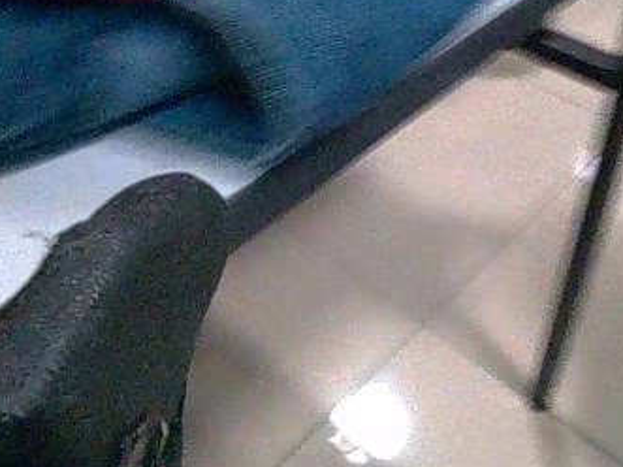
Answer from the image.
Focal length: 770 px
Q: What's the z-distance of the surface at [467, 356] from the camera? Use a full sentence.
A: The camera is separated from the surface at [467, 356] by 93.9 cm.
Q: Which one is deeper in the image, the surface at [81, 260] or the surface at [40, 213]? Use a full sentence.
A: Comparing the surface at [81, 260] and the surface at [40, 213], the more distant object is the surface at [40, 213].
Q: Is the surface at [465, 305] nearer to the camera than the surface at [76, 36], or the other way round? Use a full sentence.
A: Looking at the surface at [76, 36] and the surface at [465, 305], the camera sits closer to the surface at [76, 36].
Q: Now find how far the surface at [492, 332] is from the surface at [40, 213]. Use a full sentence.
A: The Euclidean distance from the surface at [40, 213] to the surface at [492, 332] measures 85.3 cm.
Q: Let me know the depth of the surface at [492, 332]. Use a full sentence.
A: The surface at [492, 332] lies at roughly 95.8 cm from the camera.
Q: Where along the depth axis is the surface at [479, 326], counting from the camera? Use a full sentence.
A: Judging by eye, the surface at [479, 326] is 96.2 cm from the camera.
